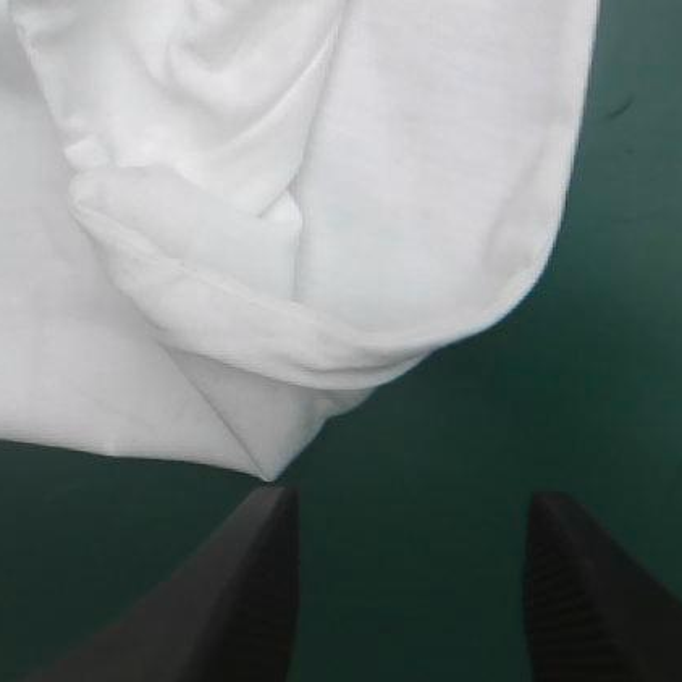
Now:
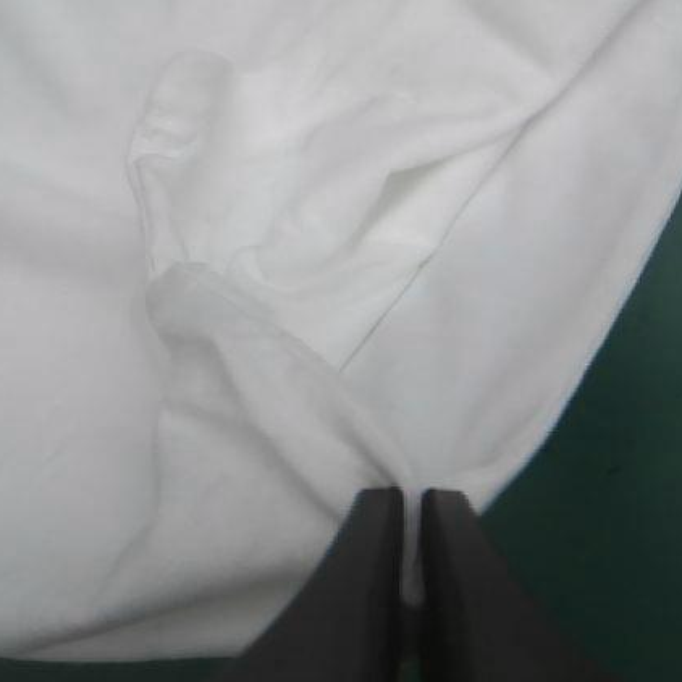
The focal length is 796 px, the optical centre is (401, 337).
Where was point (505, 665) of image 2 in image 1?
on the gripper
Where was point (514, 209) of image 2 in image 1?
out of view
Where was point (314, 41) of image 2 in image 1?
out of view
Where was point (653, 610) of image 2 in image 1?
[578, 379]
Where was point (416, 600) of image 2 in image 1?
on the gripper
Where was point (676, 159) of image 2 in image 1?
out of view
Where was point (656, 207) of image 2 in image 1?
out of view
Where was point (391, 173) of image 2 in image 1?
out of view
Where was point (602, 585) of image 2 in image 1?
[519, 357]
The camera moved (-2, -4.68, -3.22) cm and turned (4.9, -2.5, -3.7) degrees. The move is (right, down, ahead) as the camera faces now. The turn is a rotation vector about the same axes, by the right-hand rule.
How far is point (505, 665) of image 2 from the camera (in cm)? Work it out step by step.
Match in image 1: it moves with the camera, so can't triangulate
Depth: about 7.4 cm
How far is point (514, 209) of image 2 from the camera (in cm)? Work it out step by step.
Match in image 1: out of view, so can't triangulate
Depth: about 21.1 cm
